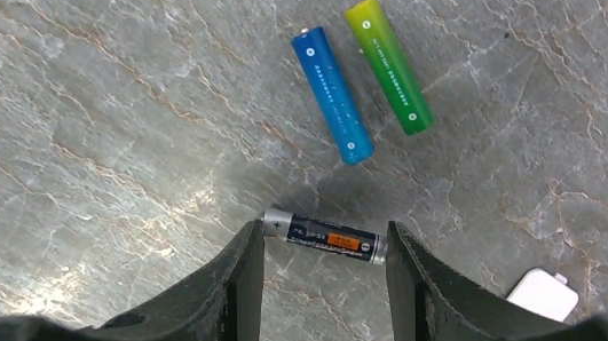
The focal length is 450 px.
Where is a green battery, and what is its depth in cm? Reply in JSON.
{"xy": [369, 23], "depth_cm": 12.7}
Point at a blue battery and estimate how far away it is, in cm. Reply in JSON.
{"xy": [313, 49], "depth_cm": 12.8}
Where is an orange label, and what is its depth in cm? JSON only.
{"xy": [338, 240], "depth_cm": 15.0}
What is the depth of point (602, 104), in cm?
15.2
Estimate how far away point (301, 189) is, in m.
0.153
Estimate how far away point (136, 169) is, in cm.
14.6
